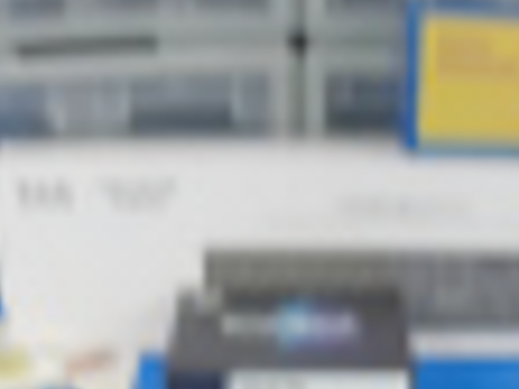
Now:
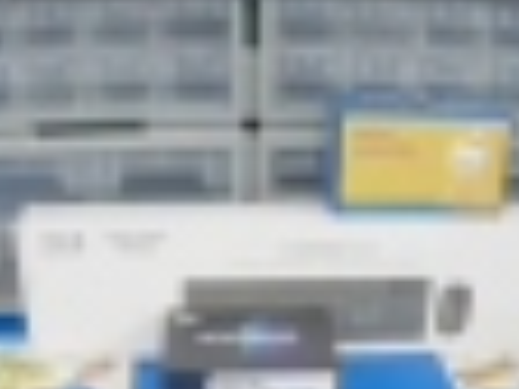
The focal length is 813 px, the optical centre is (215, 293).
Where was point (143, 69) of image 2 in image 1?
out of view
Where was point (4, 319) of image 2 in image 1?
out of view
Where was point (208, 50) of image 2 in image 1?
out of view
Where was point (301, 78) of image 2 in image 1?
out of view
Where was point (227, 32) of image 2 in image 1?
out of view
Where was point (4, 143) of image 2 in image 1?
out of view
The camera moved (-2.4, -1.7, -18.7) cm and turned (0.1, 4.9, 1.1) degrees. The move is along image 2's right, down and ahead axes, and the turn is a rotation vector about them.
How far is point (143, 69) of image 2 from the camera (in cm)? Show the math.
Match in image 1: out of view, so can't triangulate
Estimated depth: about 68.7 cm
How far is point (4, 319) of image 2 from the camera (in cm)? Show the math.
Match in image 1: out of view, so can't triangulate
Estimated depth: about 80.7 cm
